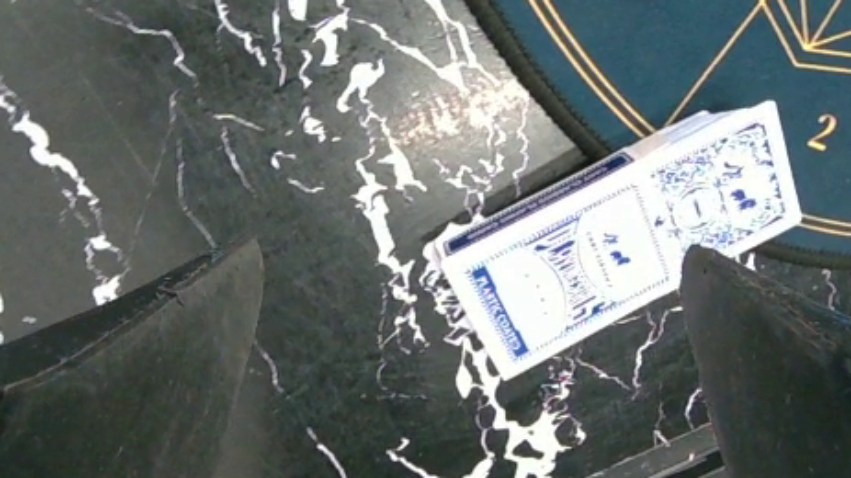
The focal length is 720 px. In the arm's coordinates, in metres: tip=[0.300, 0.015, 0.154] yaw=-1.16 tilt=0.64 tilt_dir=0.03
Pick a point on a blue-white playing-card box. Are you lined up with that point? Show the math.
Blue-white playing-card box: at (579, 254)
Spot straight below the gripper: (375, 121)
Gap right in the picture ≈ 0.080 m
Gap up in the picture ≈ -0.055 m
Picture right, in the arm's axes = (cos(yaw), sin(yaw)) = (cos(-1.16), sin(-1.16)) = (0.399, -0.917)
Picture up, in the arm's axes = (-sin(yaw), cos(yaw)) = (0.917, 0.399)
Move = gap right × picture right + gap up × picture up = 0.080 × (0.399, -0.917) + (-0.055) × (0.917, 0.399) = (-0.019, -0.095) m
Target = tip + move = (0.300, 0.015) + (-0.019, -0.095) = (0.281, -0.080) m
Distance to move = √((-0.019)² + (-0.095)²) = 0.097 m
Lined up (within 0.02 m)? 0.097 ≥ 0.02, so no
